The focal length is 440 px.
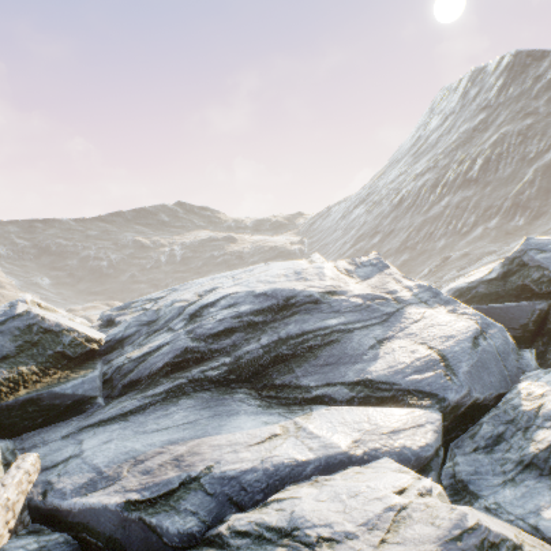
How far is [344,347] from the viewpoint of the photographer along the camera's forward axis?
13.9 meters

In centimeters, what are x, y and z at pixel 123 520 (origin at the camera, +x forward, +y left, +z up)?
(794, 304, -491)

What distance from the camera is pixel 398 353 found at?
13.1 meters

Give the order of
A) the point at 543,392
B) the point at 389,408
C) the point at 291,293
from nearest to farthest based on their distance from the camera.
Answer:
the point at 389,408, the point at 543,392, the point at 291,293

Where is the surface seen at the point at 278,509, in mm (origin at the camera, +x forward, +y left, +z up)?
(7306, -56, -4206)

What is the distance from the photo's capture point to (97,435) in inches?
450

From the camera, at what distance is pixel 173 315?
16852 millimetres

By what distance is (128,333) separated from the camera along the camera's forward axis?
16.9 m

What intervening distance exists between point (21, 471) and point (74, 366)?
21.4 feet

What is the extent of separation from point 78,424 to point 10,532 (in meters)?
4.24

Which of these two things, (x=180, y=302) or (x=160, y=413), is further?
(x=180, y=302)

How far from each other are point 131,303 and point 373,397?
14.4 meters

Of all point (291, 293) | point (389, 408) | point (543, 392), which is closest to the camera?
point (389, 408)

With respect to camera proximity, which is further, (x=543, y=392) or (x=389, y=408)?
(x=543, y=392)

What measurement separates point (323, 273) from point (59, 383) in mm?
10701

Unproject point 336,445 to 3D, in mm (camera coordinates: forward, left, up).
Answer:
(9257, -1318, -3778)

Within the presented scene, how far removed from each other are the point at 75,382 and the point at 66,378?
0.94 metres

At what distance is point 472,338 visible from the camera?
517 inches

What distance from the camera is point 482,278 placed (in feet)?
69.6

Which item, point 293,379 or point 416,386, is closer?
point 416,386

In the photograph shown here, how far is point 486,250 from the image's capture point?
7016cm

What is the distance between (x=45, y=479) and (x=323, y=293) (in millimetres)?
10670

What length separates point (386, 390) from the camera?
456 inches
